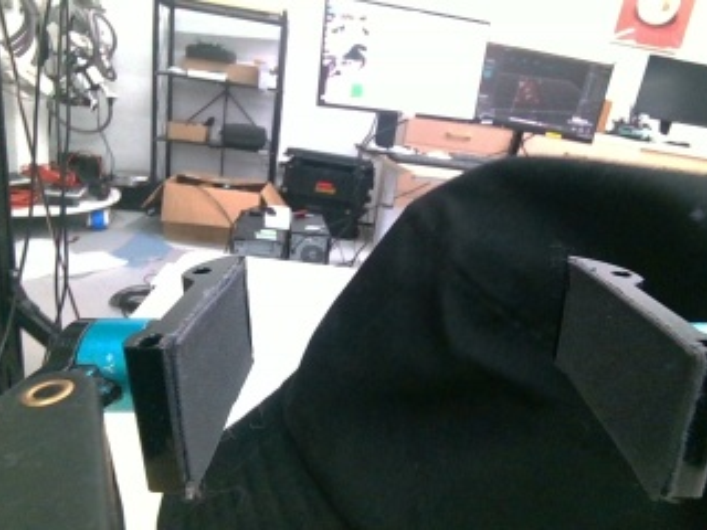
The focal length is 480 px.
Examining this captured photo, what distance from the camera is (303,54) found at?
119.00 inches

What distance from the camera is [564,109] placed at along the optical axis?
77.43 inches

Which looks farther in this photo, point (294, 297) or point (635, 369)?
point (294, 297)

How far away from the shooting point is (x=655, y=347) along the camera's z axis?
7.3 centimetres

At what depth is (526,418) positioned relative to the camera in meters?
0.138

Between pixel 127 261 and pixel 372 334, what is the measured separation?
232.8 cm

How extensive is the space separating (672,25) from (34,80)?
12.310ft

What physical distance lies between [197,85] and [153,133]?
1.549 feet

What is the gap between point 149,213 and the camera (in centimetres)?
295.5

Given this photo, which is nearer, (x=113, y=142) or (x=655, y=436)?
(x=655, y=436)

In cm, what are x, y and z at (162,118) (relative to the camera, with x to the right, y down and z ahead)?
(-126.5, -97.4, 318.1)

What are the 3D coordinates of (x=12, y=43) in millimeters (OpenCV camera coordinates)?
(-1624, -1057, 2281)

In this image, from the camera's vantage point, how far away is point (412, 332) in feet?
0.491

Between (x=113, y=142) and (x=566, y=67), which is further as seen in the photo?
(x=113, y=142)

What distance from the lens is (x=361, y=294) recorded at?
162mm

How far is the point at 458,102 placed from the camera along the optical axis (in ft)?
6.043

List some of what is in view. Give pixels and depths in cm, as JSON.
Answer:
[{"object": "hat", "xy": [509, 221], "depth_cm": 14.5}]
